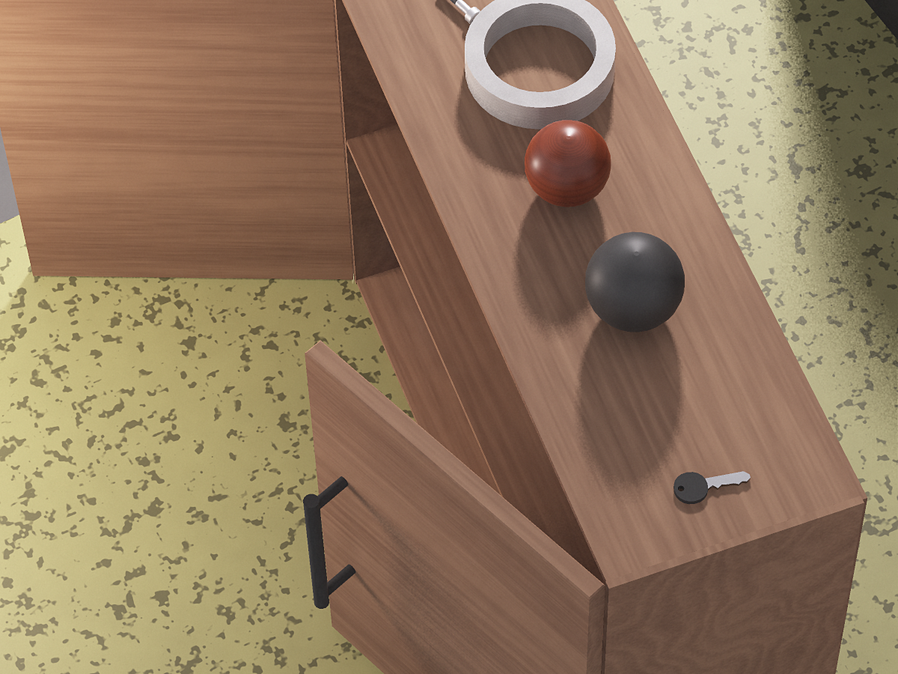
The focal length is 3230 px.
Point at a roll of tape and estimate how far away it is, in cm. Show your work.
Pixel: (533, 102)
Endpoints: (465, 64), (614, 64)
Apparent size = 614 − 465 = 149 px
True size ≈ 10.0 cm
Depth = focal length × true size / apparent size = 3230 × 10.0 / 149 = 216.8 cm
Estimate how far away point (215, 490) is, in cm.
245.4
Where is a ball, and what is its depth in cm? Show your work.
Pixel: (634, 281)
Endpoints: (585, 282), (684, 282)
Apparent size = 684 − 585 = 99 px
True size ≈ 6.2 cm
Depth = focal length × true size / apparent size = 3230 × 6.2 / 99 = 202.3 cm
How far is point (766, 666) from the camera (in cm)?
214.9
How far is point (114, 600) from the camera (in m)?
2.404
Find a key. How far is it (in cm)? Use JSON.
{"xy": [702, 484], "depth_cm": 201.0}
